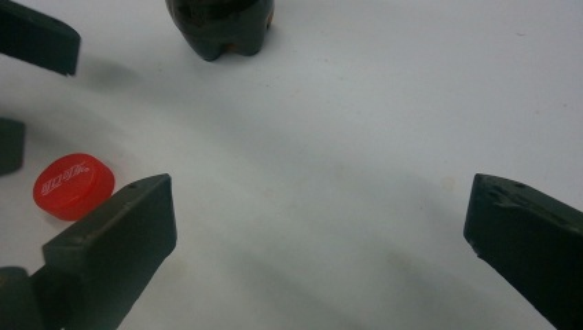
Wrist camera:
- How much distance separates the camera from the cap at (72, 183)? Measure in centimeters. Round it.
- Estimated at 13 cm.
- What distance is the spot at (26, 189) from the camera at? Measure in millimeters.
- Roughly 145 mm.
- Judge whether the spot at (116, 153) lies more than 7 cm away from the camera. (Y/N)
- Y
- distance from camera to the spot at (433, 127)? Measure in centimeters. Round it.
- The camera is 15 cm from the spot at (433, 127).
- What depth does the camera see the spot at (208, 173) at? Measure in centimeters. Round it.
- Approximately 14 cm.
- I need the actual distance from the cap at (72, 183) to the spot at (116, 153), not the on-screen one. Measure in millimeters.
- They're about 27 mm apart.
